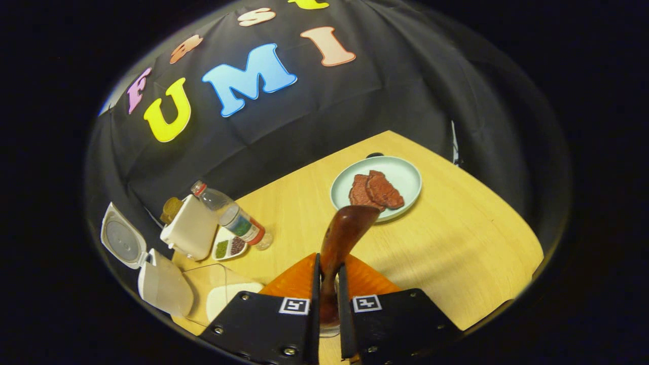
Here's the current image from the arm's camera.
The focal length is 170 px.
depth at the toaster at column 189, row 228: 0.373 m
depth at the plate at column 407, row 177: 0.322 m
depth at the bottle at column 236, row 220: 0.286 m
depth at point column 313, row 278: 0.096 m
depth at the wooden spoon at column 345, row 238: 0.091 m
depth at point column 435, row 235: 0.211 m
